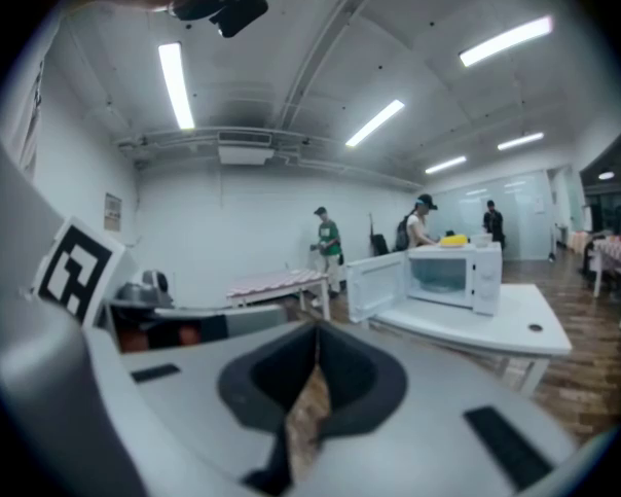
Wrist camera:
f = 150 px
Prompt: What's the depth of pixel (186,292) in this frame? Reply in plain English.
Response: About 8.2 ft from the camera.

Prompt: What's the depth of pixel (194,144) in this frame? Reply in plain English.
Response: About 7.2 ft from the camera.

Prompt: What's the depth of pixel (265,226) in this frame? Reply in plain English.
Response: About 10.3 ft from the camera.

Prompt: What's the depth of pixel (183,285) in this frame? Reply in plain English.
Response: About 8.1 ft from the camera.

Prompt: What's the depth of pixel (389,249) in this frame? Reply in plain English.
Response: About 14.9 ft from the camera.

Prompt: What's the depth of pixel (216,201) in this frame? Reply in plain English.
Response: About 9.1 ft from the camera.

